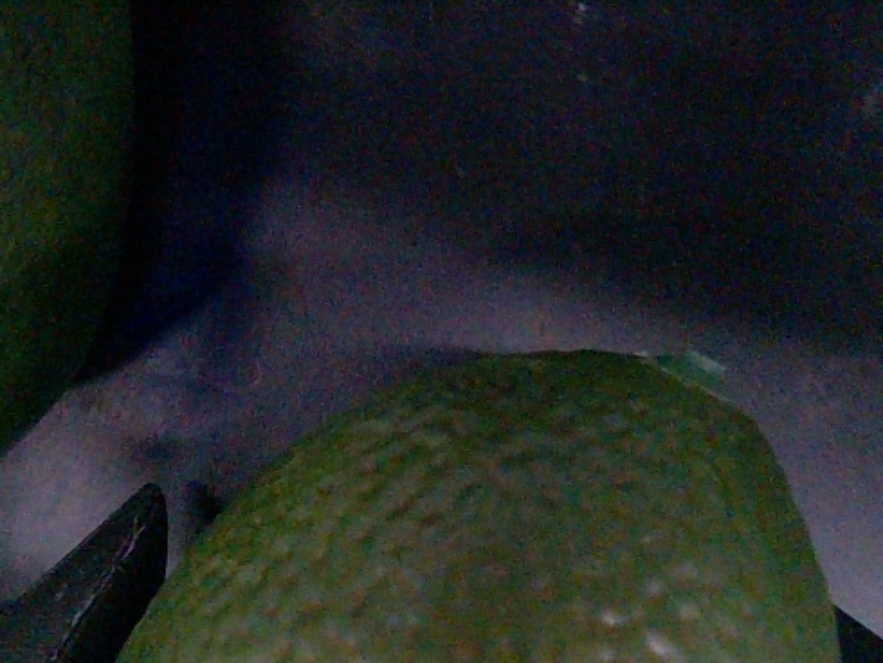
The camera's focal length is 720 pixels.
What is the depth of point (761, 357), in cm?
10.4
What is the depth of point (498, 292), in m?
0.108
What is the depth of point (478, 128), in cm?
10.8
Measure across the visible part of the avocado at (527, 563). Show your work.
Physical span ~ 5.7 cm
Edge pixels: (181, 563), (819, 563)
Apparent span = 819 - 181 = 638 px
